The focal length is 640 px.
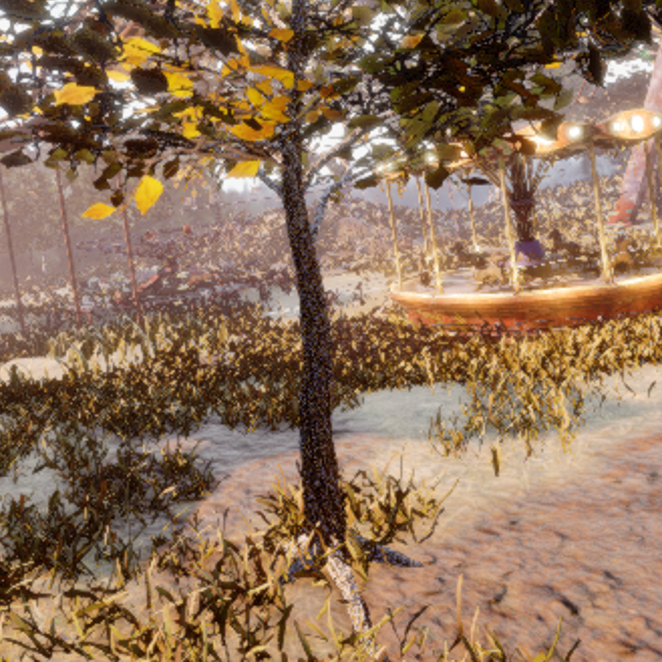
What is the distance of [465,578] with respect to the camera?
15.5 feet

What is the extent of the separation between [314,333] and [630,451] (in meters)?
3.61

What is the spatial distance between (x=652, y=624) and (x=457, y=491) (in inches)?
79.2

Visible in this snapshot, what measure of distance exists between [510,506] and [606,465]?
3.85ft

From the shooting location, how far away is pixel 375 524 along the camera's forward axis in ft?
17.9

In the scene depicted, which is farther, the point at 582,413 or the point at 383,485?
the point at 582,413

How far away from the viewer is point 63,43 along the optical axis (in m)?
2.34

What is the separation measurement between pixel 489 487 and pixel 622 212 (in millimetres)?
48159

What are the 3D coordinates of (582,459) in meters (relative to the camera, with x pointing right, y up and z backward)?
(2.23, -1.12, -6.52)

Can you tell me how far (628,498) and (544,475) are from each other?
71 cm

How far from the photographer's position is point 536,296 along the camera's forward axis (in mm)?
15509

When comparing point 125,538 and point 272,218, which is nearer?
point 125,538

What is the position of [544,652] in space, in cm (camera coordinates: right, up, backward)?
(111, -171, -398)

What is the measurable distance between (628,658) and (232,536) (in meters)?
2.79

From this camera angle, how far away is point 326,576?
4.80 m

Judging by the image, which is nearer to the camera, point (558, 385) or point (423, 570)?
point (423, 570)

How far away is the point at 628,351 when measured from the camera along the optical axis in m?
9.37

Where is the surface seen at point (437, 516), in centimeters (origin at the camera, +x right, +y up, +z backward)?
(74, -133, -517)

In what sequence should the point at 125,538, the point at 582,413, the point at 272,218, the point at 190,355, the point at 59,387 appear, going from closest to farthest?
1. the point at 125,538
2. the point at 582,413
3. the point at 59,387
4. the point at 190,355
5. the point at 272,218

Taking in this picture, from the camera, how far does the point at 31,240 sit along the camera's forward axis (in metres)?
68.9

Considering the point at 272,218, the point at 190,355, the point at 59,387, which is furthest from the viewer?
the point at 272,218

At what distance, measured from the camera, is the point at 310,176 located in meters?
4.35

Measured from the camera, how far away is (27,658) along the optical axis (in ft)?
12.3
